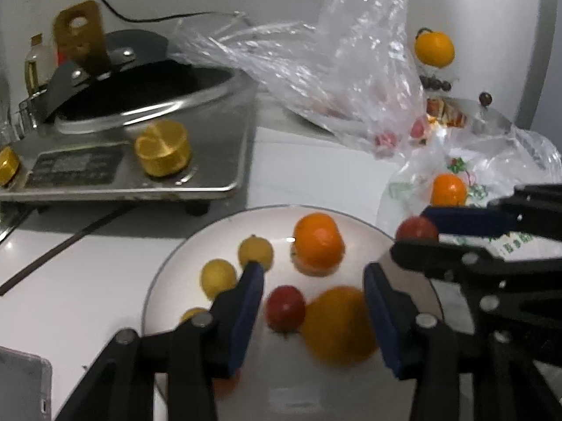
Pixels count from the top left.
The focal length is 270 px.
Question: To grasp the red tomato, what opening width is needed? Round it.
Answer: 2 centimeters

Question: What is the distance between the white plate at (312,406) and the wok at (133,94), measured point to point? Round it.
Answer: 32 centimeters

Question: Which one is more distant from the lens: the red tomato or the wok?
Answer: the wok

